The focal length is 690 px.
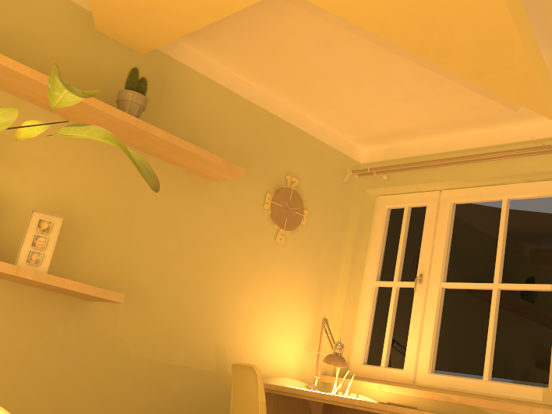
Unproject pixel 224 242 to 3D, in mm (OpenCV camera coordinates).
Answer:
(-293, 199, 3943)

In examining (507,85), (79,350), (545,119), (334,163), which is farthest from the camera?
(334,163)

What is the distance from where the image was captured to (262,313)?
4.10 metres

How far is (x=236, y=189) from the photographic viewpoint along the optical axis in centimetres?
403

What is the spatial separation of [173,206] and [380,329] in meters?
1.61

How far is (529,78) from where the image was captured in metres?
2.92

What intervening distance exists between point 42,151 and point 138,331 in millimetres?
1008

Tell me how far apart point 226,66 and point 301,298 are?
149 cm

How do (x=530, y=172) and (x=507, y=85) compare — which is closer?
(x=507, y=85)

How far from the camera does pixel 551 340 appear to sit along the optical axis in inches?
141

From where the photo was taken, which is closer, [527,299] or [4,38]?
[4,38]

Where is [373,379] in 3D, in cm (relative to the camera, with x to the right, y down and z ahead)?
(61, 108, 430)

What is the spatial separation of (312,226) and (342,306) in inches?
22.5

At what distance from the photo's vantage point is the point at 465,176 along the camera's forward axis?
4126 mm

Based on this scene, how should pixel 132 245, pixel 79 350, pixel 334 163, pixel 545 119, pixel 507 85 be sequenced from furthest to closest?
pixel 334 163 > pixel 545 119 > pixel 132 245 > pixel 79 350 > pixel 507 85

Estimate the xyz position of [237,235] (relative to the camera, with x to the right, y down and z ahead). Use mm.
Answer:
(-221, 166, 4010)

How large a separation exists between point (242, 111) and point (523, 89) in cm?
168

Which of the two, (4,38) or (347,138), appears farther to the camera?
(347,138)

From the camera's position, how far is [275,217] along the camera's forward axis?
13.7 feet

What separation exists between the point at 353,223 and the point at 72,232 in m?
2.00

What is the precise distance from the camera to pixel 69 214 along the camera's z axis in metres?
3.33

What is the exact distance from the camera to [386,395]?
4.04m

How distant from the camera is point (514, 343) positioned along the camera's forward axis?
12.2 ft
